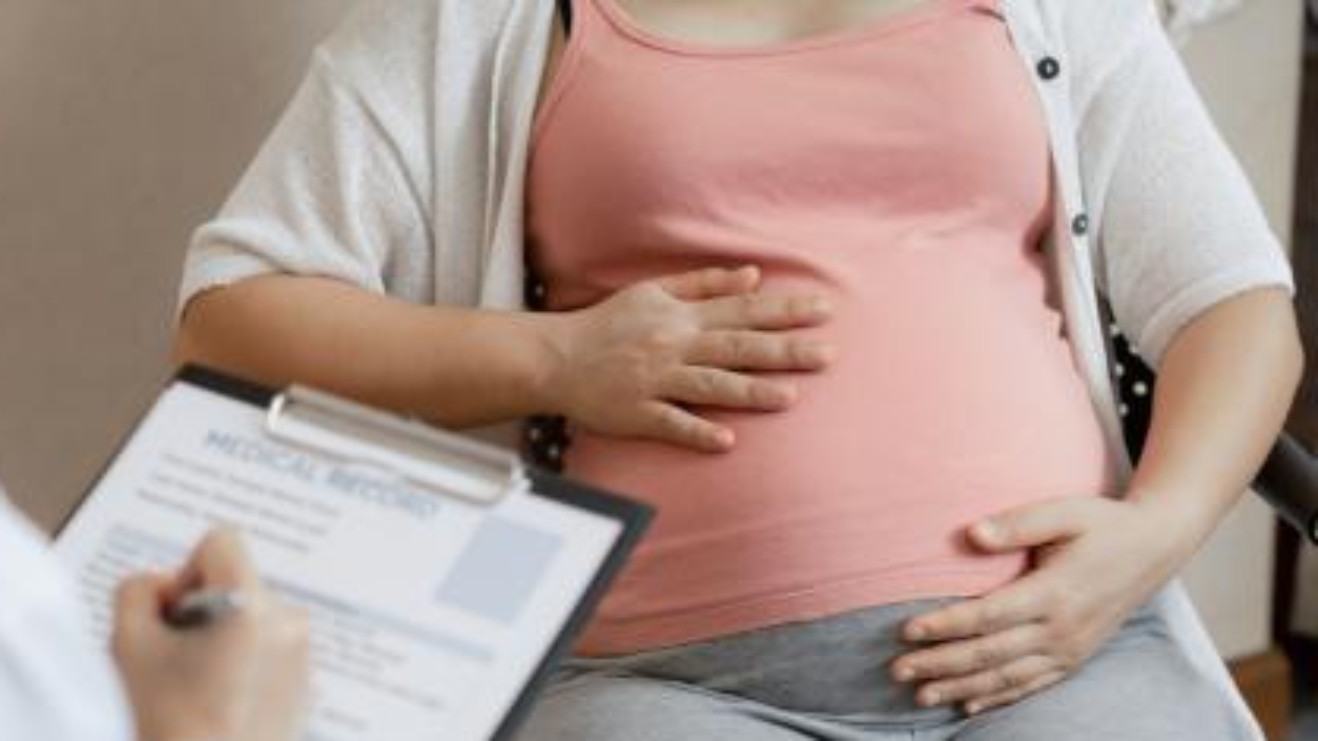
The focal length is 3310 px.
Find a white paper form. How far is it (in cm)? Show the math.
Position in the image: (361, 591)
Edges: (121, 452), (512, 698)
Apparent size = √((512 − 121)² + (698 − 452)²) = 462 px
Physical size ≈ 20.5 cm
Depth = focal length × physical size ÷ apparent size = 3310 × 20.5 ÷ 462 = 146.9 cm
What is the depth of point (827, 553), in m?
1.738
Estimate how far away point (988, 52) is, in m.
1.849
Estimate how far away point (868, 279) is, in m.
1.793
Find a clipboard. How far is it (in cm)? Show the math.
Position in the image: (424, 480)
Edges: (146, 417), (581, 625)
Apparent size = √((581 − 146)² + (625 − 417)²) = 482 px
Physical size ≈ 22.1 cm
Depth = focal length × physical size ÷ apparent size = 3310 × 22.1 ÷ 482 = 151.8 cm
